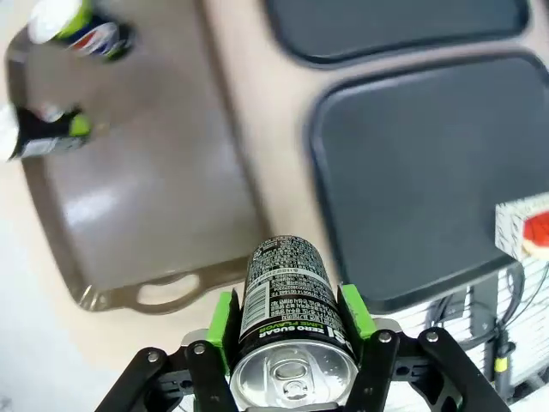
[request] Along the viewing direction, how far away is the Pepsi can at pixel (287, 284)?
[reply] Roughly 13.1cm.
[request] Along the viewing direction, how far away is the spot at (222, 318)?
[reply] Roughly 11.9cm.
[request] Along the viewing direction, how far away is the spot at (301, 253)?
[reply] Roughly 16.1cm.
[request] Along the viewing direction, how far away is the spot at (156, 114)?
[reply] Roughly 29.4cm.
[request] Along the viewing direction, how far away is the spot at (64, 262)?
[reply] Roughly 33.5cm.
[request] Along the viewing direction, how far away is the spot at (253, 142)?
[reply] Roughly 30.3cm.
